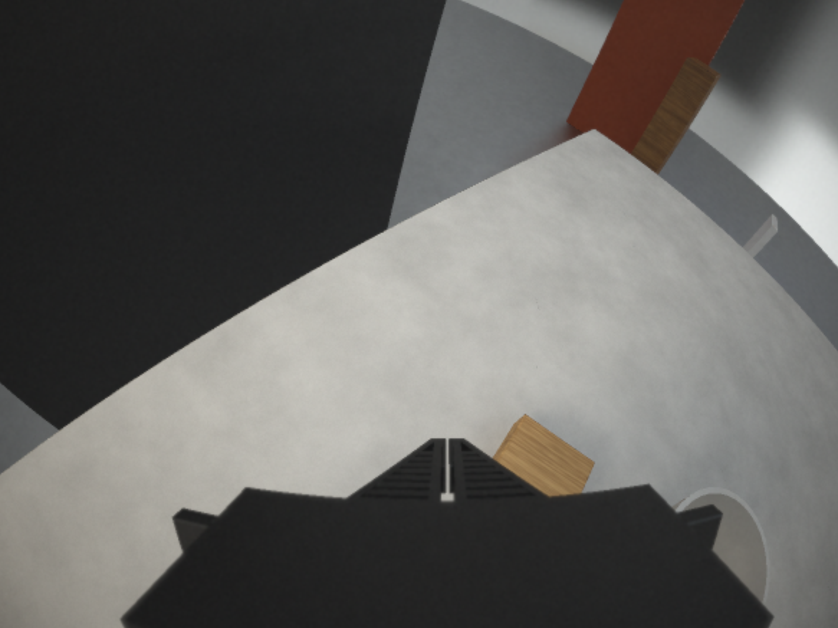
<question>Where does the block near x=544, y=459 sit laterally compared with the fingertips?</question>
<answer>5.1cm to the right</answer>
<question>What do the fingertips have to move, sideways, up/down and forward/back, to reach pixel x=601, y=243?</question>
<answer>14.2cm to the right / 9.7cm up / 21.7cm forward</answer>
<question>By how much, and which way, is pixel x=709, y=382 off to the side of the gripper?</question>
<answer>21.9cm to the right</answer>
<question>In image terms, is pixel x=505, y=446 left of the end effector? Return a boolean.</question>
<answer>false</answer>
